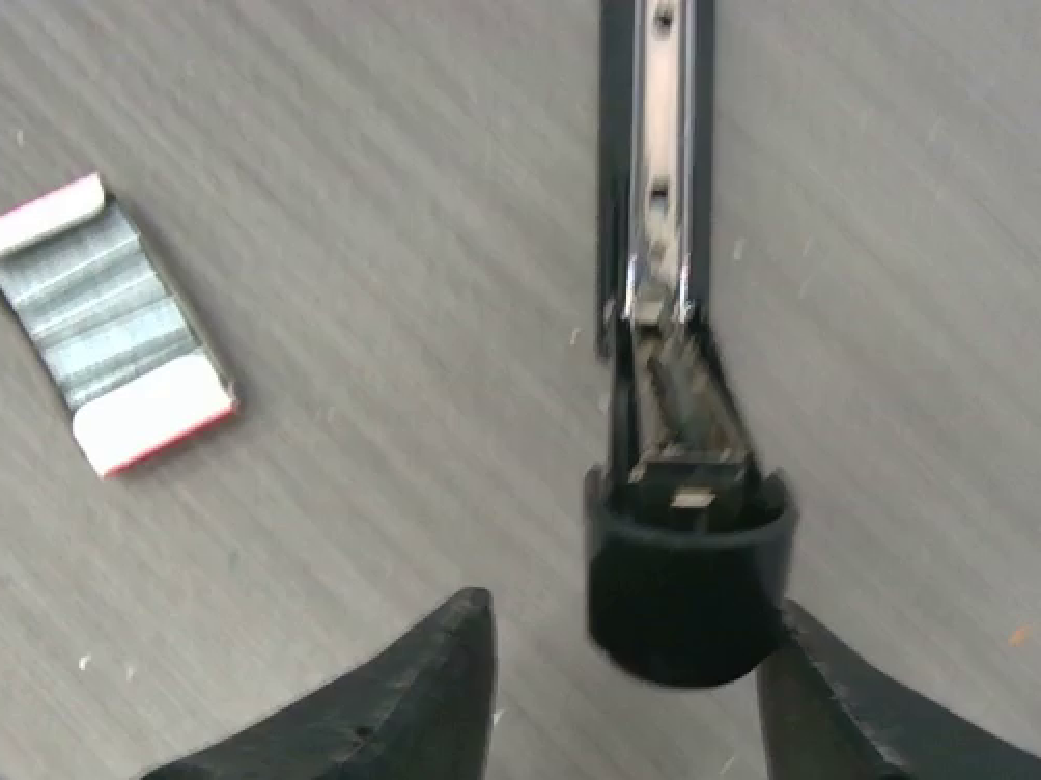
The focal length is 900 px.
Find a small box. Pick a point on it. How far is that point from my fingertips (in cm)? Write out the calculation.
Where the fingertips would meet: at (622, 618), depth ~ 14.9 cm
Small box: at (73, 274), depth ~ 22.7 cm
Forward = object depth - fingertip depth = 22.7 - 14.9 = 7.8 cm
Right of the fingertips ~ -14.2 cm
Down from the fingertips ~ -7.8 cm
Straight-line distance = sqrt(forward**2 + right**2 + down**2) = sqrt(7.8**2 + (-14.2)**2 + (-7.8)**2) = 18.0 cm
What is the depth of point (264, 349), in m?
0.243
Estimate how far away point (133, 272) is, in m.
0.232
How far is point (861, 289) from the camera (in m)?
0.271
